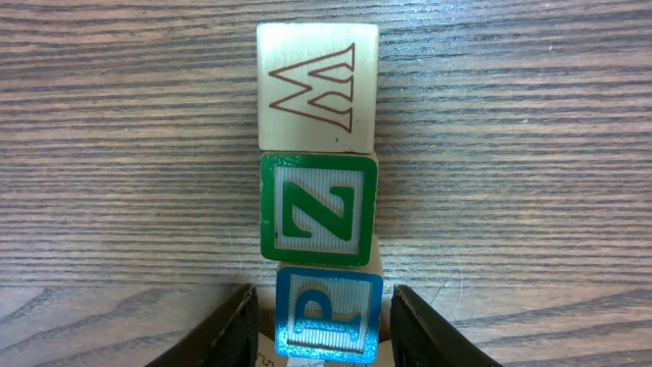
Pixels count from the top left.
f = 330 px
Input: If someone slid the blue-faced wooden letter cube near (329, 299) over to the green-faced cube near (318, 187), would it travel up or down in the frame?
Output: Up.
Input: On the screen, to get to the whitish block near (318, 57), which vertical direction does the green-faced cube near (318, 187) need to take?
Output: Up.
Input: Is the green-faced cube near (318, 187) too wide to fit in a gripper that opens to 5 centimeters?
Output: No.
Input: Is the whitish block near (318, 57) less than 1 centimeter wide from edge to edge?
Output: No.
